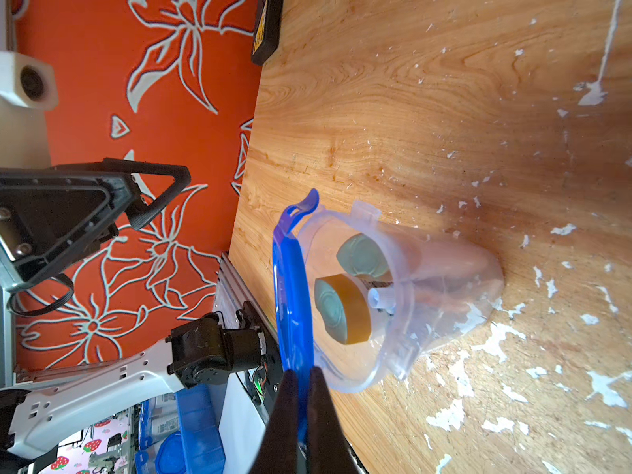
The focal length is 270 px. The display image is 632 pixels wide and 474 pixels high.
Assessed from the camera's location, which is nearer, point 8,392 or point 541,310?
point 541,310

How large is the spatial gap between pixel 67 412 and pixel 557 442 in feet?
1.599

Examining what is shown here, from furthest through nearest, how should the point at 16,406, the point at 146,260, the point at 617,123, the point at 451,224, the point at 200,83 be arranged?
the point at 146,260 → the point at 200,83 → the point at 16,406 → the point at 451,224 → the point at 617,123

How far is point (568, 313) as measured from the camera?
170mm

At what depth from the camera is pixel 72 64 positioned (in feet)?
1.491

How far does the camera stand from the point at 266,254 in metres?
0.505

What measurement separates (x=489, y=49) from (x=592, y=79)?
75 mm

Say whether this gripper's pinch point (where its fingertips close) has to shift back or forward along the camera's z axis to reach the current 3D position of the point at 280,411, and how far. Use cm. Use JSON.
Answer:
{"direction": "back", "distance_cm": 2.2}

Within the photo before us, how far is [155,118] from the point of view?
54.9cm

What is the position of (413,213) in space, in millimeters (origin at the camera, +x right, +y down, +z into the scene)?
(93, -21, 258)

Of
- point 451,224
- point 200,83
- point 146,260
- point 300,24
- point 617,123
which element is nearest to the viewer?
point 617,123

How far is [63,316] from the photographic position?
1.836 feet

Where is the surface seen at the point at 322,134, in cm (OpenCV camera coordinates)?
(0.9, -14.0, 38.5)

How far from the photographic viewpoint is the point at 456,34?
0.235m

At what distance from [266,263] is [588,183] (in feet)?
1.413

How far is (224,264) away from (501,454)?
2.107 ft

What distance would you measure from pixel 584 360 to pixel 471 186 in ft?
0.404

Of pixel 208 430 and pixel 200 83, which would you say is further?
pixel 208 430

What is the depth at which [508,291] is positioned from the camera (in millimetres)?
195

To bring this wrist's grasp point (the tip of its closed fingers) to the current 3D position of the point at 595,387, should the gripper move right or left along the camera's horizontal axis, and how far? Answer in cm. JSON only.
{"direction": "right", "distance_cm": 16.2}

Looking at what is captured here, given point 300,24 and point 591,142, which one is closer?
point 591,142

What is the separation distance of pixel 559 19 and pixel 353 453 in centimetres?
39.6

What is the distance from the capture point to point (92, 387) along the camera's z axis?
33.9cm

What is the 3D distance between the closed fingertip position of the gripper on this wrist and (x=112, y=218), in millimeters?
158

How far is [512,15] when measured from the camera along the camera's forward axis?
0.202 meters

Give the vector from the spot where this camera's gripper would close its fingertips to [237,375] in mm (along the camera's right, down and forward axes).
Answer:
(-159, 216, 448)

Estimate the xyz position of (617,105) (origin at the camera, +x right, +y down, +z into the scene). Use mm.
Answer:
(172, -70, 158)
